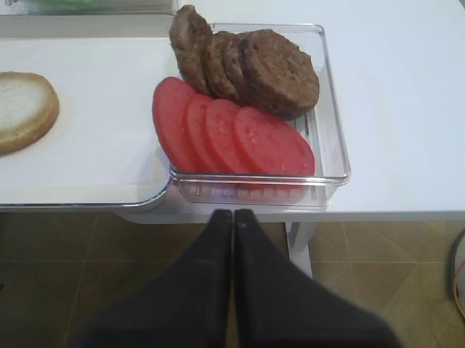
Left/right offset of the slice at 30,104 with respect to the end effector? Reply in plain English. 19.0 centimeters to the left to line up with the slice at 30,104.
What's the remaining forward stroke to the slice at 30,104? Tell me briefly. 22.9 centimeters.
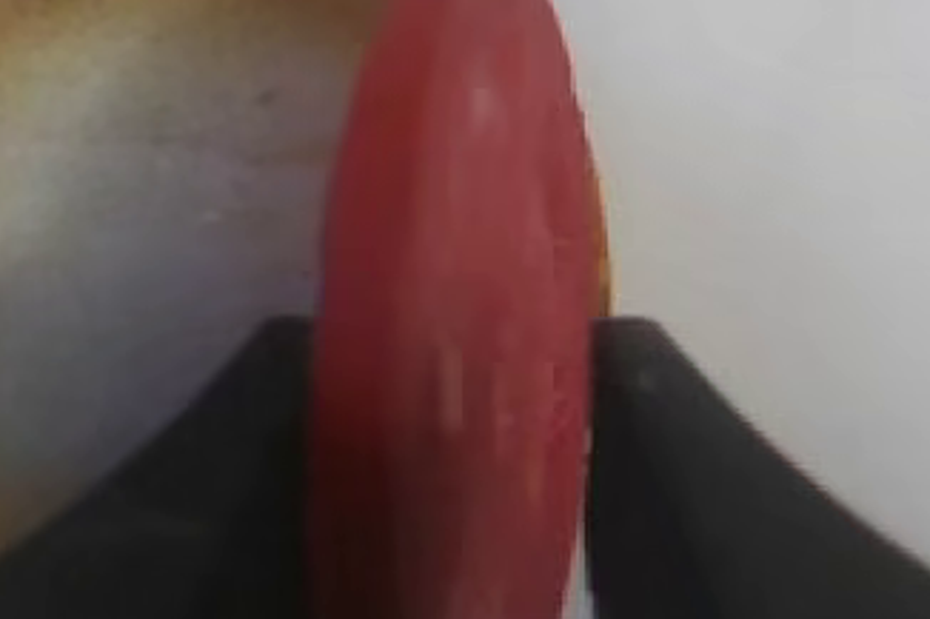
Left/right offset of the slice at 84,201 with respect to the end effector? Reply in plain English. 4.5 centimeters to the left to line up with the slice at 84,201.
What's the remaining forward stroke to the slice at 84,201? Tell me briefly. 4.7 centimeters.
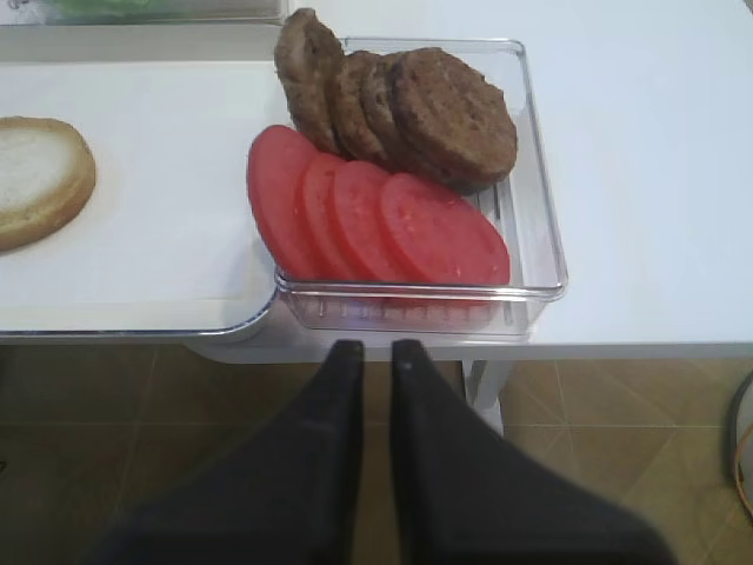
Left/right offset of the slice at 48,170 with respect to the end effector? Reply in plain English. 19.0 centimeters to the left to line up with the slice at 48,170.
What's the remaining forward stroke to the slice at 48,170? Tell me briefly. 22.9 centimeters.
